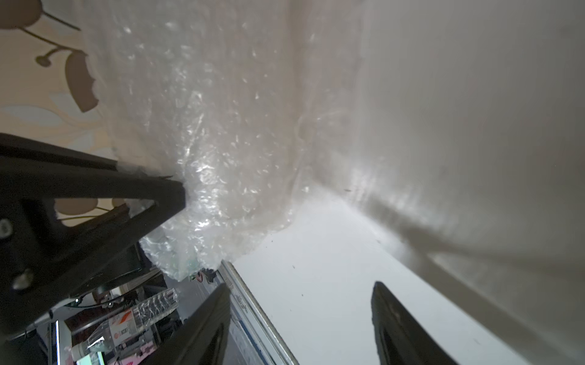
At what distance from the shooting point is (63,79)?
0.42m

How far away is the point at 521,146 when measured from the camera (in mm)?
66

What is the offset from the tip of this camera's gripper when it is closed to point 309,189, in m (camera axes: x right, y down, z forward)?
(0.009, -0.045, 0.037)

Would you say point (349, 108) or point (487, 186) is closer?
point (487, 186)

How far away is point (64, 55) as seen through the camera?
1.326ft

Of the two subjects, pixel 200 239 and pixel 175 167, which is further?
pixel 200 239

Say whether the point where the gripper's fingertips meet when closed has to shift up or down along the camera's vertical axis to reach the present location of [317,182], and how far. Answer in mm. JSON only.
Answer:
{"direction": "up", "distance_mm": 49}

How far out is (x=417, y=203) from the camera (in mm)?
91

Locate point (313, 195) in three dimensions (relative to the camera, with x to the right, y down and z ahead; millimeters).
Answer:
(12, 9, 131)

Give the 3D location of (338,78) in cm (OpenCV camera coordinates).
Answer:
(2.1, -4.6, 10.0)

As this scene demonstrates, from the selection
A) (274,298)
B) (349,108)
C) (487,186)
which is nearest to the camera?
(487,186)

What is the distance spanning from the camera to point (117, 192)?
106 mm

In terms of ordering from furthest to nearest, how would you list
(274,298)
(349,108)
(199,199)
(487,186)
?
1. (274,298)
2. (199,199)
3. (349,108)
4. (487,186)

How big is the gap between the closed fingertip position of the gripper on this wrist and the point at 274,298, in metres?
0.12

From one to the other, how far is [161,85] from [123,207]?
7.7cm

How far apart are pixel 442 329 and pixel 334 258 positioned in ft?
0.20

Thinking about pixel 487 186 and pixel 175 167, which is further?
pixel 175 167

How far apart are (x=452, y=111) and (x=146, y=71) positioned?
0.416ft

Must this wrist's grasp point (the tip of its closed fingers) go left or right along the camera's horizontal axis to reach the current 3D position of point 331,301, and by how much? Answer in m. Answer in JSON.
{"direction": "right", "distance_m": 0.025}

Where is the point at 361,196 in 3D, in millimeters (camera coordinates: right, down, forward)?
(36, 8, 109)

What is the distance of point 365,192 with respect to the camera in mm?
107

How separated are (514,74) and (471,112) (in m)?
0.01

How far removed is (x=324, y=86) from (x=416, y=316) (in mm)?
119

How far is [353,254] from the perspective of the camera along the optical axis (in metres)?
0.12

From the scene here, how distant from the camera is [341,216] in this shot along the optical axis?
0.12 m

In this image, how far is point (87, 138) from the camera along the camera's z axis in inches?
19.30

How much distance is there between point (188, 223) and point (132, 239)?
30 millimetres
